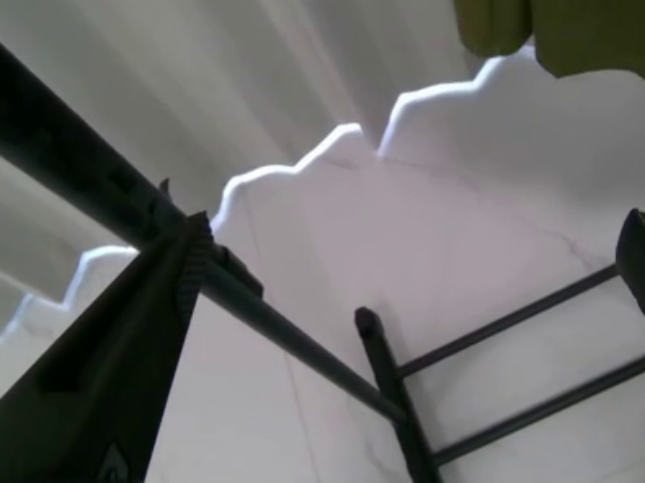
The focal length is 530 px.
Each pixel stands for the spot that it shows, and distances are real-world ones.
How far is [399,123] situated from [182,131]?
1.438ft

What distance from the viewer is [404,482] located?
74.1cm

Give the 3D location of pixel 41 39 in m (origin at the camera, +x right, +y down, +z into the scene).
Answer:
(-0.420, -0.304, 0.831)

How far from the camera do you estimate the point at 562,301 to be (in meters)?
0.77

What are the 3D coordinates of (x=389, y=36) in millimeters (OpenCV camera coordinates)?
(130, -393, 999)

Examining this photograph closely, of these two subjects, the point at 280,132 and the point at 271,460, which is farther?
the point at 280,132

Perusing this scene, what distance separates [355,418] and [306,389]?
0.10 meters

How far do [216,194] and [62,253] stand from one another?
0.36 m

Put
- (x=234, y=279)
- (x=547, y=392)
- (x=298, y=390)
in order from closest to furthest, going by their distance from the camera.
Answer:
(x=234, y=279) → (x=547, y=392) → (x=298, y=390)

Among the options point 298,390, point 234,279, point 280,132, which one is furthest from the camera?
point 280,132

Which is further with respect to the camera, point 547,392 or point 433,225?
point 433,225

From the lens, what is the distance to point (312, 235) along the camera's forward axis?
41.16 inches

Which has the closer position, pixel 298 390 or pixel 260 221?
pixel 298 390

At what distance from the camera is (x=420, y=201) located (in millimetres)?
982

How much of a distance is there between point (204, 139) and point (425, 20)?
19.32 inches

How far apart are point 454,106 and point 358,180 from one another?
0.828 feet

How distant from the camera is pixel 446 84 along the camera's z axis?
3.583 ft

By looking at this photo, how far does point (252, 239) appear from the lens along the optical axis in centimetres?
110.5

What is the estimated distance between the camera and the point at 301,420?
857 mm

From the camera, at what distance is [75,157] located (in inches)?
11.51

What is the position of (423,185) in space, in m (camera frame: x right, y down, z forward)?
(0.196, -0.109, 0.999)

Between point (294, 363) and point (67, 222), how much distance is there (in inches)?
23.24

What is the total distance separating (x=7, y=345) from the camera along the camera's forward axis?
1.24 metres
